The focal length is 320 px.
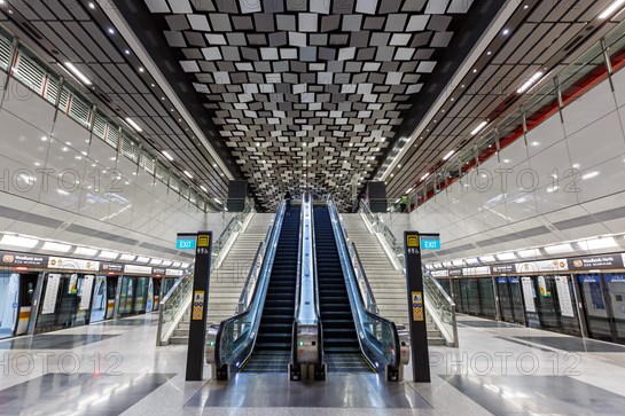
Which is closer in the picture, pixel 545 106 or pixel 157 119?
pixel 545 106

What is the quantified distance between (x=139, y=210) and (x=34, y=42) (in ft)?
16.8

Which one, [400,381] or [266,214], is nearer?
[400,381]

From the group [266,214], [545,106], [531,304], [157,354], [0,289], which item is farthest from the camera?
[266,214]

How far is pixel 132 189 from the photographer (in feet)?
32.2

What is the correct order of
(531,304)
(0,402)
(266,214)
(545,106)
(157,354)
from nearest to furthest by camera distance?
(0,402), (157,354), (545,106), (531,304), (266,214)

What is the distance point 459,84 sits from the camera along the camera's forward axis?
26.7ft

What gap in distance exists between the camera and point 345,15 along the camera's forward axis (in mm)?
7024

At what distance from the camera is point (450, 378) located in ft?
14.7

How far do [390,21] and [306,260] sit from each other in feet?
19.1

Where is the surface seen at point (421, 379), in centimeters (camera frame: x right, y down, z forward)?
(146, 232, 430)

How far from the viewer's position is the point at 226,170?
15461 millimetres

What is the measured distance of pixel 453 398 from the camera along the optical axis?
12.2 ft

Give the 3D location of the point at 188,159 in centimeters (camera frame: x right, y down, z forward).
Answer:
(-525, -204, 1343)

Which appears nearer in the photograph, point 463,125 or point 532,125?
point 532,125

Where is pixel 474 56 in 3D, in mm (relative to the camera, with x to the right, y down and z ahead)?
(3553, -3334, 7137)

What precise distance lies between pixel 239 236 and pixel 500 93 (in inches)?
373

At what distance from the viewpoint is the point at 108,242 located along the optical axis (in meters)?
9.75

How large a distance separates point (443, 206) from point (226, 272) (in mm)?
8569

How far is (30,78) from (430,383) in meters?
8.89

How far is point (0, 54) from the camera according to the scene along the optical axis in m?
5.61

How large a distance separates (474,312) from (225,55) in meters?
13.7

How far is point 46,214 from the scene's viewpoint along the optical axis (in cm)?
687
